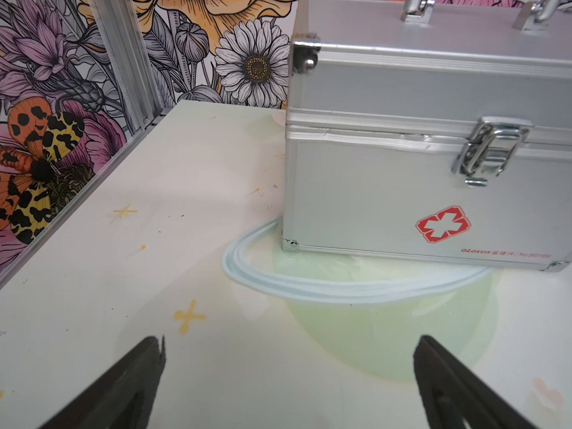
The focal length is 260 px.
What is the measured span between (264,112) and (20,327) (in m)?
0.363

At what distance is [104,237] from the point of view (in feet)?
0.835

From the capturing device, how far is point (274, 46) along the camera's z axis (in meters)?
0.386

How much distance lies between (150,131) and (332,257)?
1.157 feet

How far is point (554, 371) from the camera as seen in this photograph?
18.2cm

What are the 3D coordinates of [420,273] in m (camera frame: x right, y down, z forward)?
(0.117, 0.047, 0.228)

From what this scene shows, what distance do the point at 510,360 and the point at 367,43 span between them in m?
0.219

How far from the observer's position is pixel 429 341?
0.091 metres

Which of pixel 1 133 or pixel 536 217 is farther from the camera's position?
pixel 1 133

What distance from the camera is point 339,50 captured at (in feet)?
0.420

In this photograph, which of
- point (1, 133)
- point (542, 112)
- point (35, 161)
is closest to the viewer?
point (542, 112)

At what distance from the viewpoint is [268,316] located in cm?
20.4

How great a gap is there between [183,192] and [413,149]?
0.789ft

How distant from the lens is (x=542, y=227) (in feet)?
0.651

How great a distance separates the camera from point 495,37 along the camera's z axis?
15.0 cm

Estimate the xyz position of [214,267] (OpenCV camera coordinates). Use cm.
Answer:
(-6.2, 4.2, 23.1)

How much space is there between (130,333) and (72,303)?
5.9 cm

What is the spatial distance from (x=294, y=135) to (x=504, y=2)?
0.371 metres

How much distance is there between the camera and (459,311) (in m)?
0.207

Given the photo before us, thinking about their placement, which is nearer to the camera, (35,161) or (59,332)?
(59,332)

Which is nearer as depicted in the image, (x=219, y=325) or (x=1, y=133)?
(x=219, y=325)

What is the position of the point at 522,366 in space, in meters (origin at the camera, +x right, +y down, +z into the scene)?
(0.164, 0.098, 0.183)

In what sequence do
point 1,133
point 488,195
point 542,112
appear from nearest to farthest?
point 542,112 → point 488,195 → point 1,133
